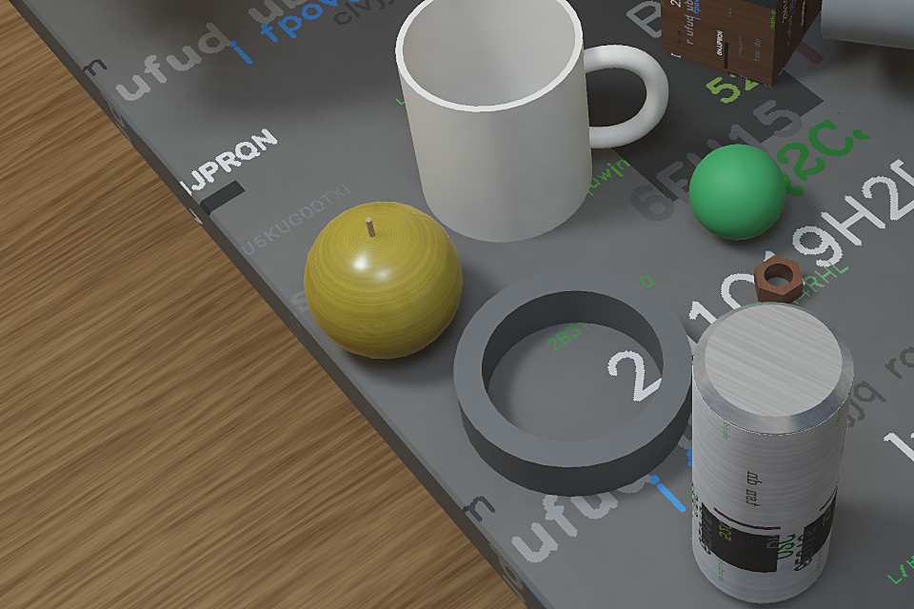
please estimate depth for the can at <766, 448>
Roughly 54.4 cm from the viewpoint.
Find the depth of the ball at <737, 191>.
The ball at <737, 191> sits about 71.4 cm away.
Which is closest to the camera between the point at <741, 129> and the point at <679, 396>?
The point at <679, 396>, I think.
camera to the nut at <778, 270> distance pls
Looks like 72.8 cm.
what is distance between the nut at <778, 270> and the ball at <737, 191>
Just about 4.2 cm.
Camera-to-point at <581, 437> range?
69.5 cm or so.
What is the true 3D distance from the point at <581, 437> to the point at <762, 604>?
Best guess: 10.5 cm.
